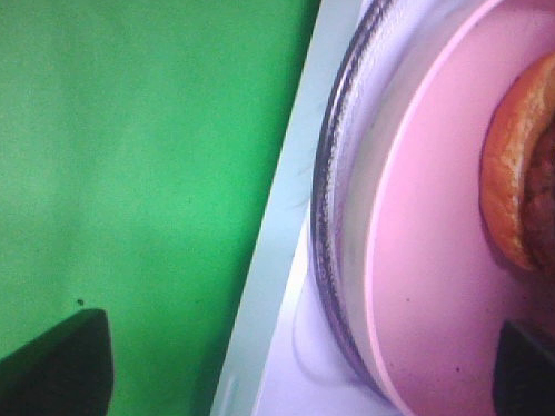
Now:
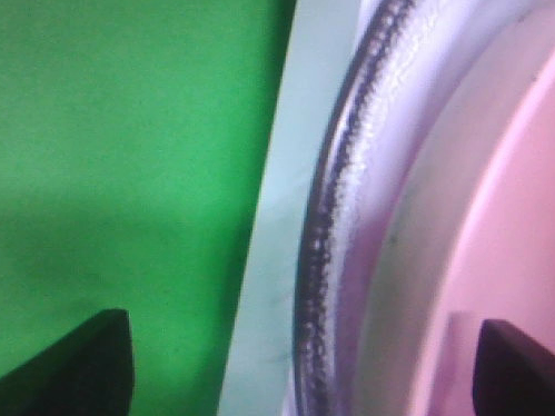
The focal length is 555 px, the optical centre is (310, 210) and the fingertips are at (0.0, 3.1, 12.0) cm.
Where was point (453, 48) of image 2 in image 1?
[416, 30]
